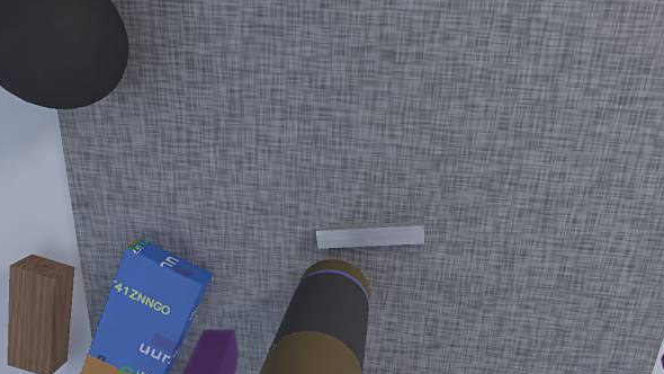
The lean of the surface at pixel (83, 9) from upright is 26 deg.
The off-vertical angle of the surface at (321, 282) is 0 deg.
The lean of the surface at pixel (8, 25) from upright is 80 deg.
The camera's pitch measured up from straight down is 16 deg.
